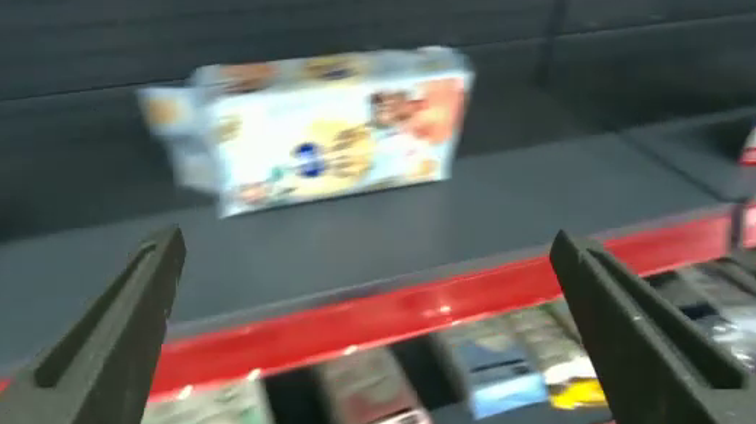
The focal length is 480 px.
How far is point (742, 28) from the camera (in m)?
0.699
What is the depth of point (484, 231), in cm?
39.1
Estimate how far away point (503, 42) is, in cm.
59.6
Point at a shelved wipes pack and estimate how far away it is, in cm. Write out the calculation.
Pixel: (313, 128)
Edges: (302, 58), (326, 198)
Apparent size = sqrt((326 - 302)^2 + (198 - 58)^2) = 142 px
Actual size: about 11.6 cm
Distance from the camera = focal length * actual size / apparent size = 480 * 11.6 / 142 = 39.2 cm
